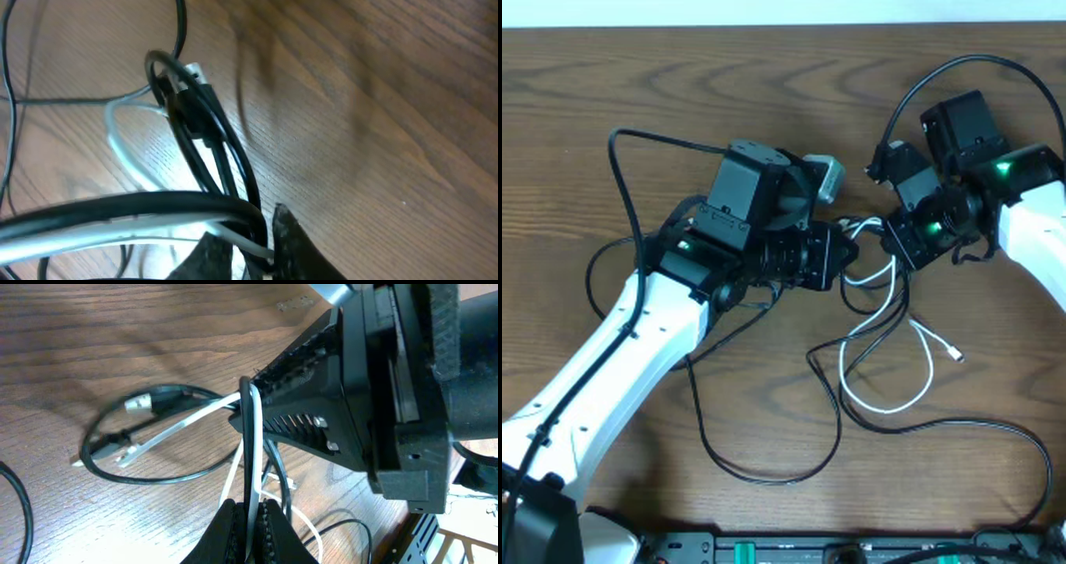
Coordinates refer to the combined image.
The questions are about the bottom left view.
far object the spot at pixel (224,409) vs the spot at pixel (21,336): the spot at pixel (224,409)
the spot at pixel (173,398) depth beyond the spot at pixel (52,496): 62 mm
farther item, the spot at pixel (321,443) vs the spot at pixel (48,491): the spot at pixel (48,491)
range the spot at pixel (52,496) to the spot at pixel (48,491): 5 mm
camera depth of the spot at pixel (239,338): 311 mm
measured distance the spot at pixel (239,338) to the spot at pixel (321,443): 216 mm
